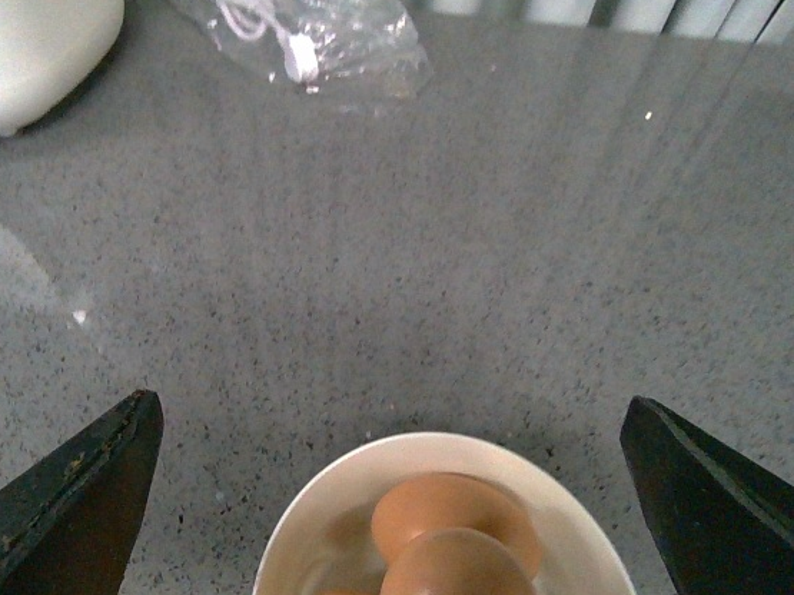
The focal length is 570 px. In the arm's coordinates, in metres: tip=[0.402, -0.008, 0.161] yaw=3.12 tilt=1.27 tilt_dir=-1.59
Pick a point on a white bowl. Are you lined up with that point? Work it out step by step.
White bowl: pixel (322, 549)
Going straight down, the gripper lands at: (368, 589)
Offset right in the image ~ -0.015 m
Offset up in the image ~ 0.014 m
Image right, in the arm's axes = (cos(yaw), sin(yaw)) = (cos(3.12), sin(3.12)) = (-1.000, 0.022)
Image up, in the arm's axes = (-sin(yaw), cos(yaw)) = (-0.022, -1.000)
Move = offset right * image right + offset up * image up = -0.015 * (-1.000, 0.022) + 0.014 * (-0.022, -1.000) = (0.015, -0.014) m
Target = tip + move = (0.402, -0.008) + (0.015, -0.014) = (0.417, -0.022) m
Distance to move = sqrt(0.015**2 + (-0.014)**2) = 0.021 m
Lined up (within 0.02 m)? 0.021 >= 0.02, so no
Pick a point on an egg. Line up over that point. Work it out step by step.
Egg: pixel (427, 502)
Going straight down, the gripper lands at: (368, 589)
Offset right in the image ~ 0.020 m
Offset up in the image ~ 0.024 m
Image right, in the arm's axes = (cos(yaw), sin(yaw)) = (cos(3.12), sin(3.12)) = (-1.000, 0.022)
Image up, in the arm's axes = (-sin(yaw), cos(yaw)) = (-0.022, -1.000)
Move = offset right * image right + offset up * image up = 0.020 * (-1.000, 0.022) + 0.024 * (-0.022, -1.000) = (-0.021, -0.024) m
Target = tip + move = (0.402, -0.008) + (-0.021, -0.024) = (0.381, -0.032) m
Distance to move = sqrt((-0.021)**2 + (-0.024)**2) = 0.032 m
Already lined up (within 0.02 m)? 0.032 >= 0.02, so no
